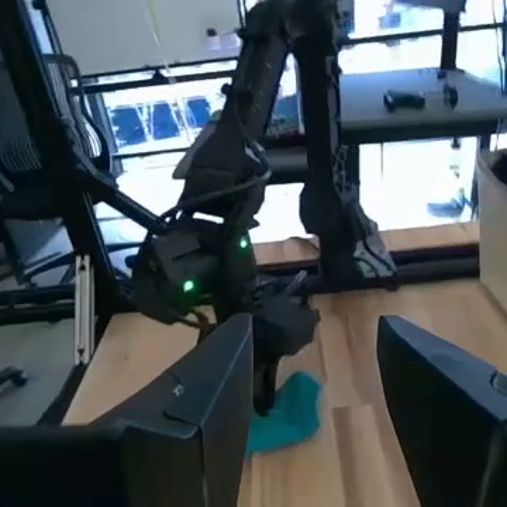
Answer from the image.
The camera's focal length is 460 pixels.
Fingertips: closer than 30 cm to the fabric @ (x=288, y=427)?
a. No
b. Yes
a. No
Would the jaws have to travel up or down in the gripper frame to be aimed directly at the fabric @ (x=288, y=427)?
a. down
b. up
a. down
